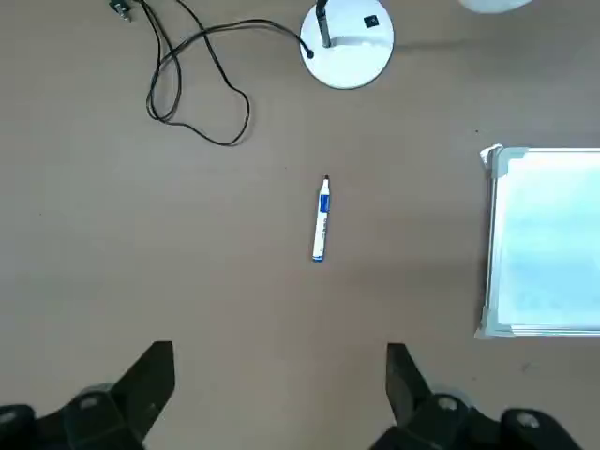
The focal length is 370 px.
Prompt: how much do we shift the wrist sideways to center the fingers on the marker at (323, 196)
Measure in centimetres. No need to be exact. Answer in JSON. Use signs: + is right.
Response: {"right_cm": 4}

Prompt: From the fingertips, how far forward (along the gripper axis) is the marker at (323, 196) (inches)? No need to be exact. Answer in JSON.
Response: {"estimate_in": 17}

